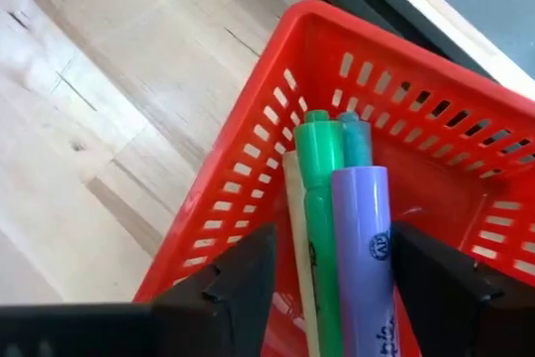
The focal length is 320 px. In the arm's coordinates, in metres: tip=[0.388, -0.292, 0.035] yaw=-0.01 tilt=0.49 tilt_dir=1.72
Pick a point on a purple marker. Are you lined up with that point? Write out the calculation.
Purple marker: at (361, 181)
Going straight down, the gripper lands at: (335, 233)
Gap right in the image ≈ 0.008 m
Gap up in the image ≈ 0.016 m
Image right, in the arm's axes = (cos(yaw), sin(yaw)) = (cos(-0.01), sin(-0.01)) = (1.000, -0.010)
Image up, in the arm's axes = (-sin(yaw), cos(yaw)) = (0.010, 1.000)
Move = gap right * image right + gap up * image up = 0.008 * (1.000, -0.010) + 0.016 * (0.010, 1.000) = (0.008, 0.016) m
New position = tip + move = (0.388, -0.292) + (0.008, 0.016) = (0.396, -0.276) m
Length of the move = sqrt(0.008^2 + 0.016^2) = 0.018 m
Lined up (within 0.02 m)? 0.018 < 0.02, so yes
